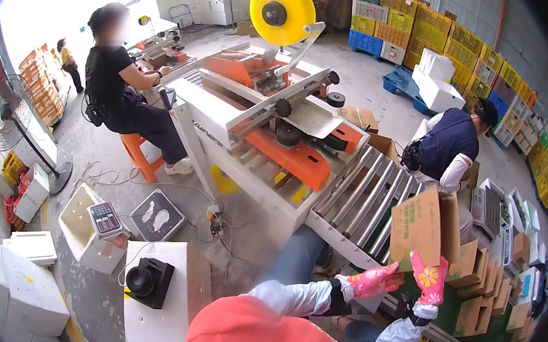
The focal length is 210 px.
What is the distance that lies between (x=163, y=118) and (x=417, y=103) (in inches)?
94.41

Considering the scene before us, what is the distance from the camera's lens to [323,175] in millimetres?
637

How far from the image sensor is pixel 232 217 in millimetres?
1198

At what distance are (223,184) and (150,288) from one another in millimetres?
701

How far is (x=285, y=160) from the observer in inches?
26.26

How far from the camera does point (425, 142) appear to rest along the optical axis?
972 mm

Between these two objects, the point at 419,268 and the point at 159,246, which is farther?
the point at 159,246

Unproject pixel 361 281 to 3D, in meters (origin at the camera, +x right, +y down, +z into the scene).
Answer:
(0.207, 0.255, 0.395)

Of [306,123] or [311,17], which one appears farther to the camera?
[306,123]

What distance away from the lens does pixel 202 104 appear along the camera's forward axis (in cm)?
61.4

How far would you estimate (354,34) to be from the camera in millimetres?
2409

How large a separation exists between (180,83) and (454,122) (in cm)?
144.2

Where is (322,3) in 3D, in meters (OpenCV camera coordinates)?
(0.862, -2.849, 2.517)

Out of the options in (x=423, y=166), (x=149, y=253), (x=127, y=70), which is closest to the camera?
(x=149, y=253)

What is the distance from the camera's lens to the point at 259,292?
0.322 meters

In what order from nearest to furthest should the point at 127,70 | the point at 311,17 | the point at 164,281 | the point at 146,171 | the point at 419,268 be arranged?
the point at 419,268 < the point at 311,17 < the point at 164,281 < the point at 127,70 < the point at 146,171

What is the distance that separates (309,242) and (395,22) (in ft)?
9.992

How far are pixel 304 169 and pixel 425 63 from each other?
2.399 meters

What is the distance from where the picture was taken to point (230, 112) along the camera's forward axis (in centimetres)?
58.4

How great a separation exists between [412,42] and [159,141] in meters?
3.343

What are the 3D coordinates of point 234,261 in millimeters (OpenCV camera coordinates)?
(-213, 496, 1022)

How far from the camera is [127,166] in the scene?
135.6 centimetres

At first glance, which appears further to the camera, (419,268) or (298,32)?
(298,32)
